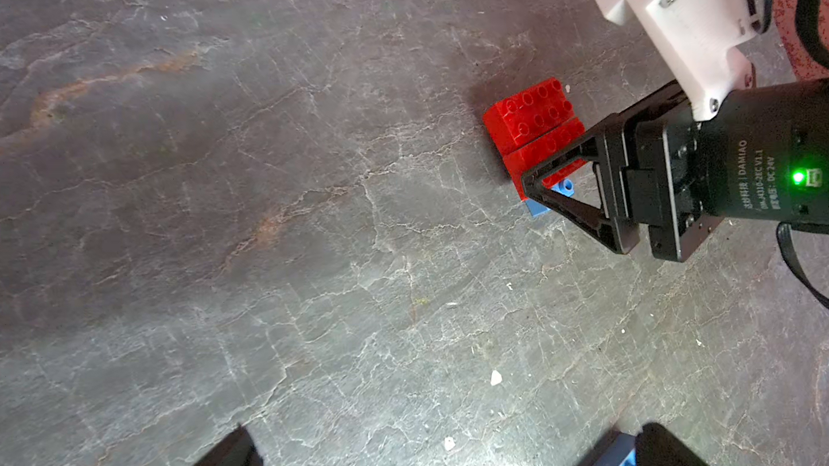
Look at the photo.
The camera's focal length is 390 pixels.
What does the red lego brick near (521, 117) measure across? Use a full sentence.
Side to side, the width of the red lego brick near (521, 117) is about 32 millimetres.
Guess the length of the red lego brick near (521, 117). Use a full sentence.
From one end to the other, the red lego brick near (521, 117) is roughly 63 millimetres.
Camera-to-red lego brick near (521, 117) range? Use a full sentence.
The red lego brick near (521, 117) is at a depth of 271 millimetres.
